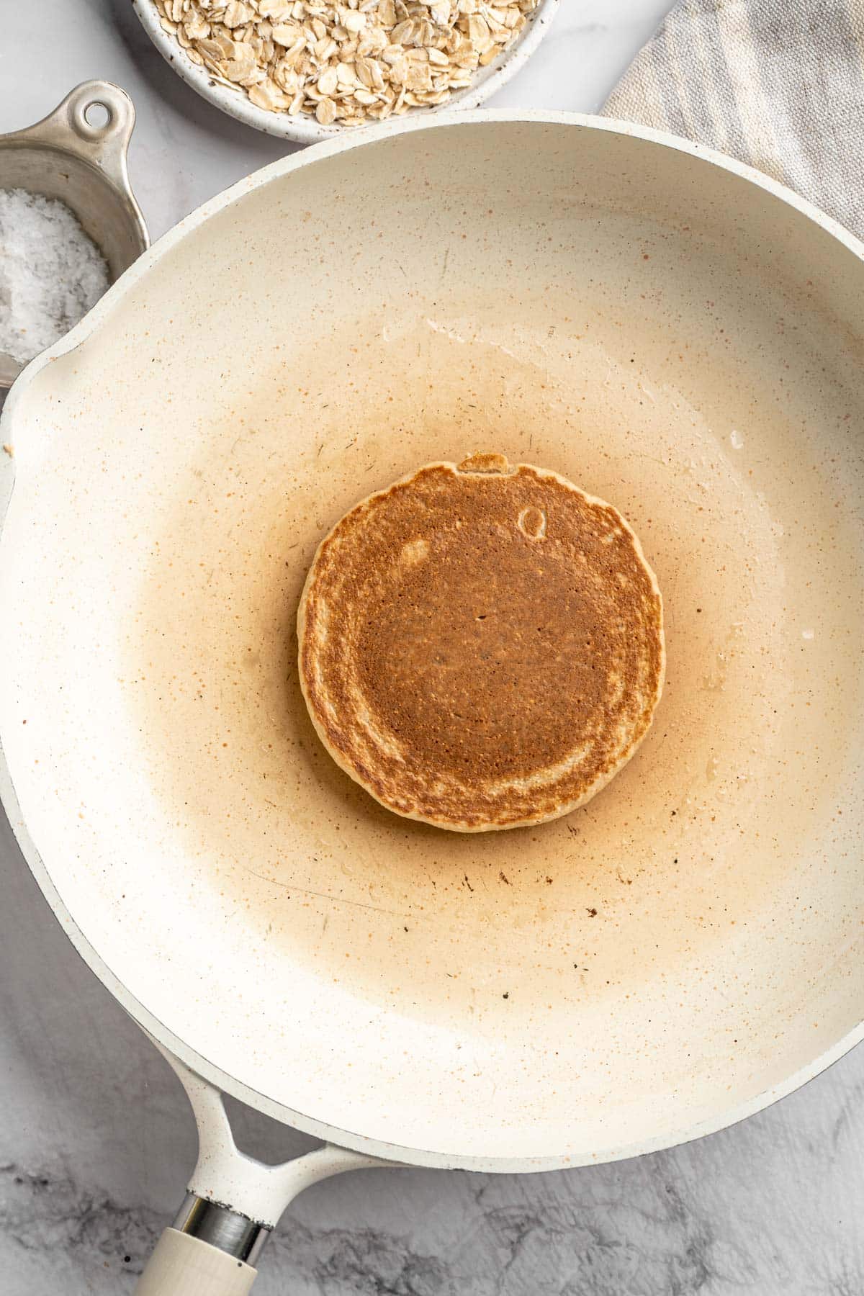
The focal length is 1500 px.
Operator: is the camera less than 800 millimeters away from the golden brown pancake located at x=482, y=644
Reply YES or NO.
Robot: YES
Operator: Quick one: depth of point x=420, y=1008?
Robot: 426 millimeters
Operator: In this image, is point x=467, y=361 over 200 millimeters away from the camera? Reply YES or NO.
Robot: YES
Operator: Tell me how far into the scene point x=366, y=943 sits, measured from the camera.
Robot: 427 millimeters
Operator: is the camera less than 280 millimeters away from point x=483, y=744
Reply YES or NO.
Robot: NO
